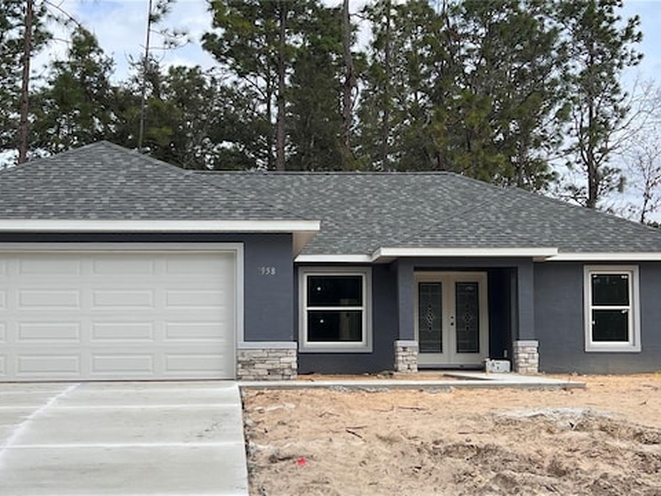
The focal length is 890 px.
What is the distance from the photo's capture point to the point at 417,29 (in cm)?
3128

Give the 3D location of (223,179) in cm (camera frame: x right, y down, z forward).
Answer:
(-243, -155, 2022)

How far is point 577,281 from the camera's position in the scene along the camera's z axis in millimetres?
17295

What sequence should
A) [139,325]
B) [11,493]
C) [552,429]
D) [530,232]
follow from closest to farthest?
[11,493] → [552,429] → [139,325] → [530,232]

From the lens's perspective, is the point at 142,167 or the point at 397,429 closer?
the point at 397,429

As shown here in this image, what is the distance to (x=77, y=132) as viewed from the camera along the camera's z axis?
94.2 ft

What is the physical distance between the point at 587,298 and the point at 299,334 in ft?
18.4

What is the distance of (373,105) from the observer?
1210 inches

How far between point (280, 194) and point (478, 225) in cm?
472

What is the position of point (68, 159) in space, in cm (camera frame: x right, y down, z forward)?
(-447, -151, 1505)

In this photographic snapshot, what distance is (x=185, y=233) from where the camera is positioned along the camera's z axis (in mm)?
13525

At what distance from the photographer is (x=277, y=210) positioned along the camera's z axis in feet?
45.4

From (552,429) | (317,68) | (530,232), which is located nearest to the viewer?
(552,429)

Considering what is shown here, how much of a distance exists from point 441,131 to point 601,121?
645cm

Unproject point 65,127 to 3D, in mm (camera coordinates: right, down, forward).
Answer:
(-8750, -3978, 29176)

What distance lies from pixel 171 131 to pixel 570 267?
15.1 m

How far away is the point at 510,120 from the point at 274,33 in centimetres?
848

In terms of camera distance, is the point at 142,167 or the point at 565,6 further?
the point at 565,6

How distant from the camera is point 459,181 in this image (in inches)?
820

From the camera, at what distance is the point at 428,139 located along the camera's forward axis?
29578 mm

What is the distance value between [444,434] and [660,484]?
2.43 m

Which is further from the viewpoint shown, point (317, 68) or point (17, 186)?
point (317, 68)

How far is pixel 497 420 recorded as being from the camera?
9557mm
